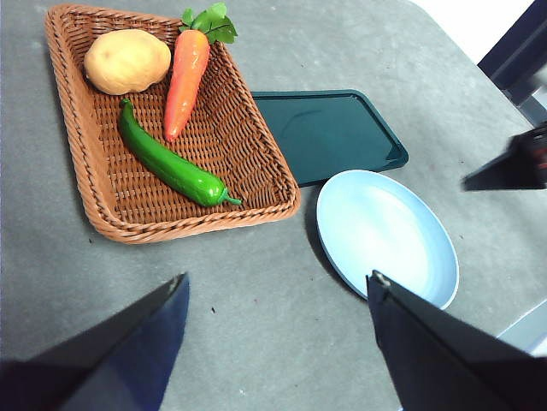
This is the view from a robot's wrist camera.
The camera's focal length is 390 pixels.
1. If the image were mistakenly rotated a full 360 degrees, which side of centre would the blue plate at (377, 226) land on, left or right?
right
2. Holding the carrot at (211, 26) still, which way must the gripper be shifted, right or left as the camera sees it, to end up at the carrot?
left
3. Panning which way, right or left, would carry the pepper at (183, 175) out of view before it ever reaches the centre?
right
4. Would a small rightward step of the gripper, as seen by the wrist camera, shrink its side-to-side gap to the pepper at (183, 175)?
no
